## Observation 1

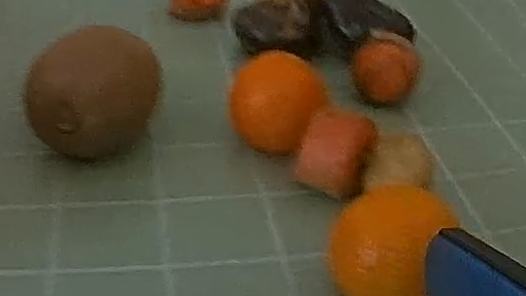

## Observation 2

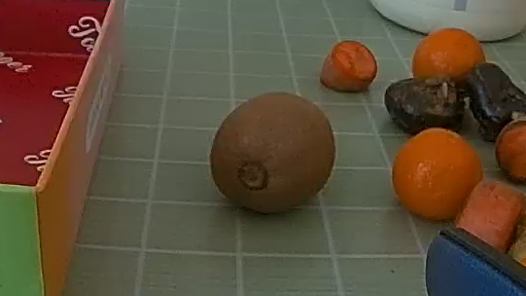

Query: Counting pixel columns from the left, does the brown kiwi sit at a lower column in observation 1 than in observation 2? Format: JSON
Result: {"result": "yes"}
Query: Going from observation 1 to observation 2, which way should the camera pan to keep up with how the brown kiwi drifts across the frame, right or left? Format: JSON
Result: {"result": "right"}
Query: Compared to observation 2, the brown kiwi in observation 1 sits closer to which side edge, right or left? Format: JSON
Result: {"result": "left"}
